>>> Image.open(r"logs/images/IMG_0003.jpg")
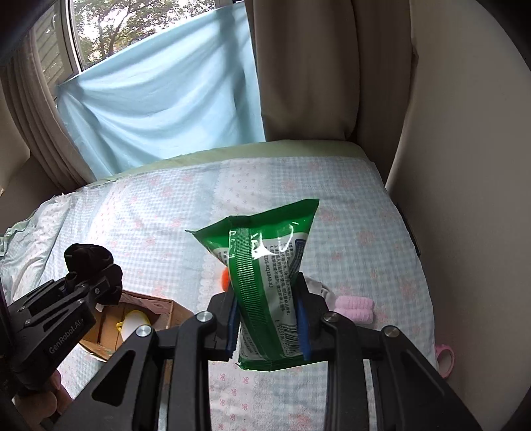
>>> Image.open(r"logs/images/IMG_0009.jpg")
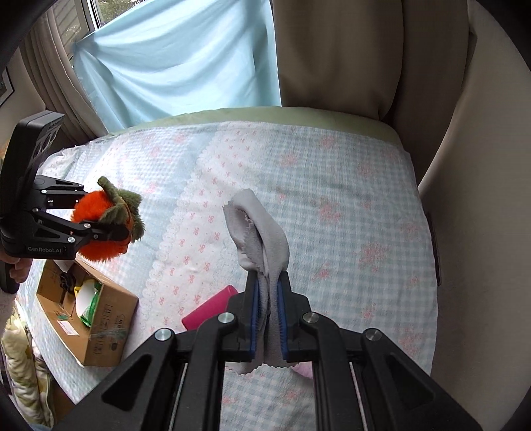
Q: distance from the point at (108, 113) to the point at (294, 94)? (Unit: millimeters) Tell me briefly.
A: Best guess: 1156 millimeters.
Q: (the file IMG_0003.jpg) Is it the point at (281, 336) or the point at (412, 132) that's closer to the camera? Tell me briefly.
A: The point at (281, 336) is the nearer one.
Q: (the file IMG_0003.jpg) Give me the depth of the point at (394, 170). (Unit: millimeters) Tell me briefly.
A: About 751 millimeters.
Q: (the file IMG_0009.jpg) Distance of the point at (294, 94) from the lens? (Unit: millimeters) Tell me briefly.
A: About 561 millimeters.
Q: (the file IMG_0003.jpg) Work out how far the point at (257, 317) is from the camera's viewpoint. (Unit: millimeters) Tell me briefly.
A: Estimated at 95 millimeters.
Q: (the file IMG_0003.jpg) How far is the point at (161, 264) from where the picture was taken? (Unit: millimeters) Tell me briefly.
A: Close to 486 millimeters.
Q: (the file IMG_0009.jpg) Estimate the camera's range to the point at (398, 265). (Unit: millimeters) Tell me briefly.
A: Around 285 millimeters.
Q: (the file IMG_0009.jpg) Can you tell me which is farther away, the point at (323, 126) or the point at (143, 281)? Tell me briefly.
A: The point at (323, 126) is further away.
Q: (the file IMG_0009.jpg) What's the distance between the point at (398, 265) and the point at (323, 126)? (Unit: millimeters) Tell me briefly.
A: They're about 401 millimeters apart.
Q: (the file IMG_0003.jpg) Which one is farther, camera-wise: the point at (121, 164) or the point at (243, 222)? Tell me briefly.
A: the point at (121, 164)
